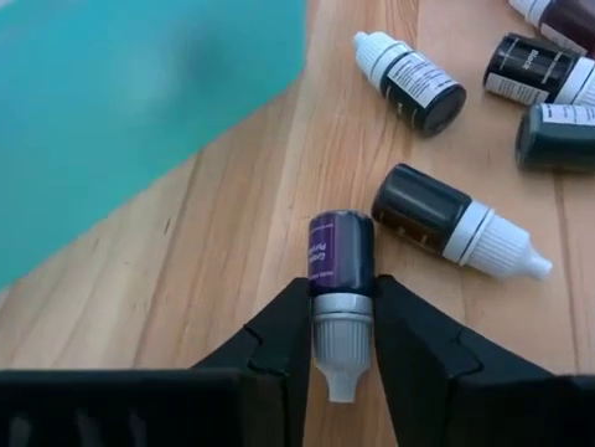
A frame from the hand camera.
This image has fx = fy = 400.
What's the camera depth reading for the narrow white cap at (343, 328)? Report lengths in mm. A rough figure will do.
97 mm.
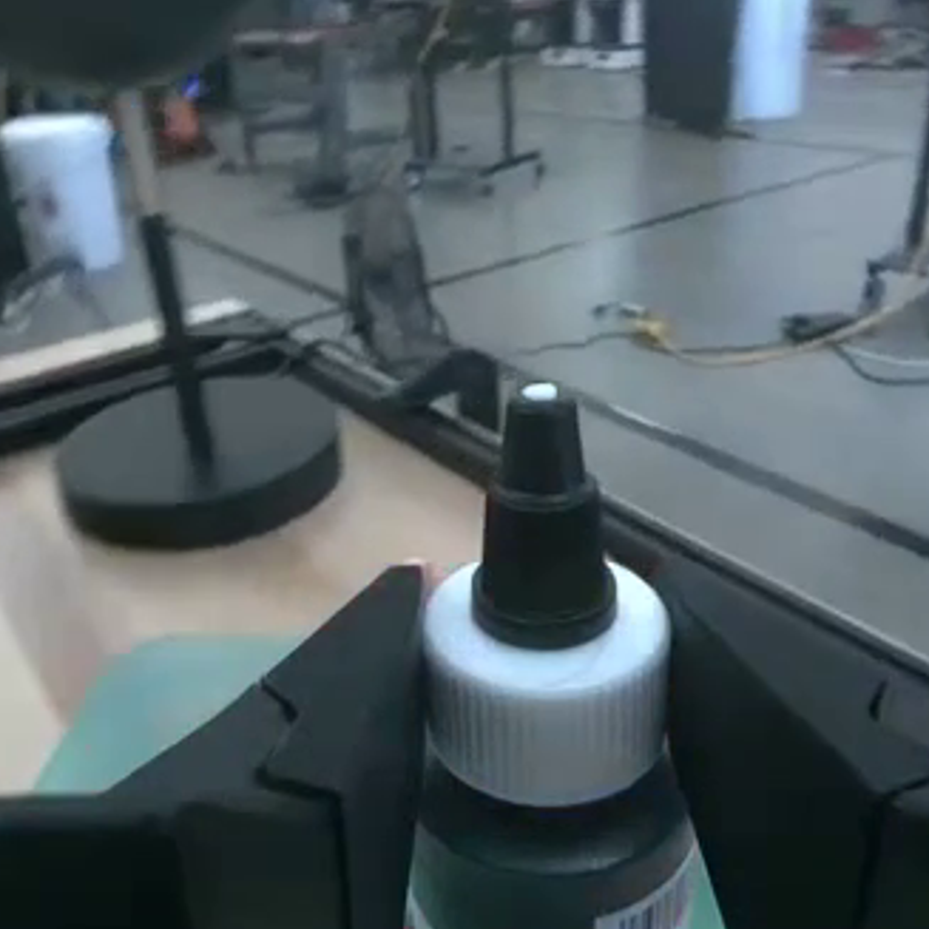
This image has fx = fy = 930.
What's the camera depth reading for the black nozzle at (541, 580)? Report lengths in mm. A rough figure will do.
90 mm.
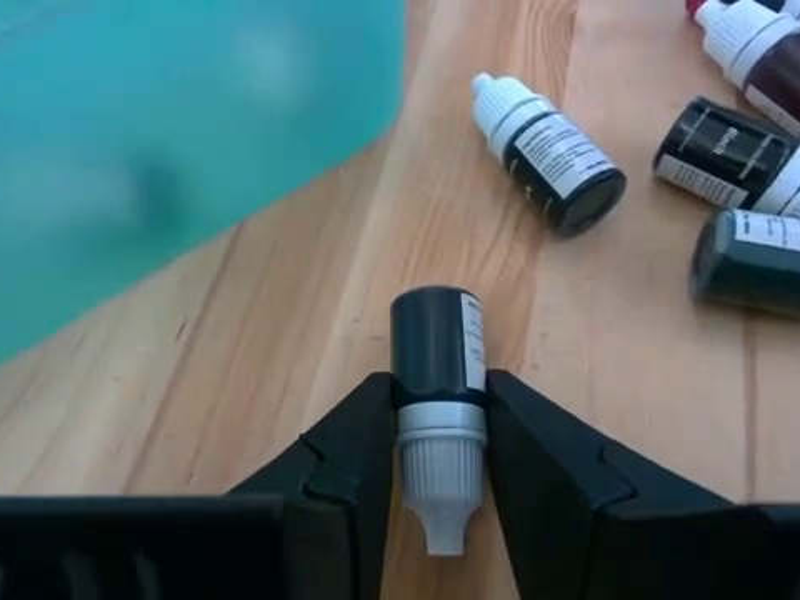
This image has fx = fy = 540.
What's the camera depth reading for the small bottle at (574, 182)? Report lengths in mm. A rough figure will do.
114 mm.
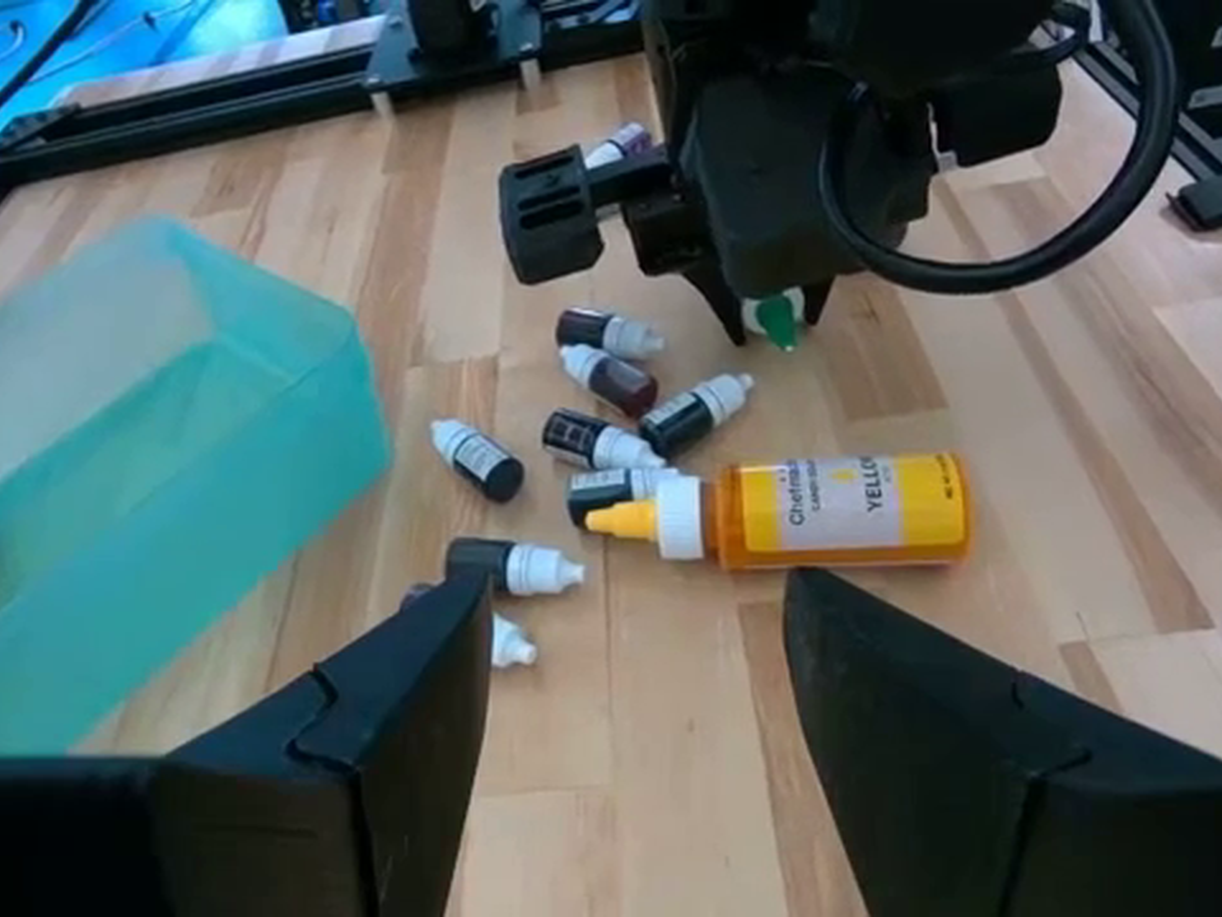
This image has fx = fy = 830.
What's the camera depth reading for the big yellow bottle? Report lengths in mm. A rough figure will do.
249 mm.
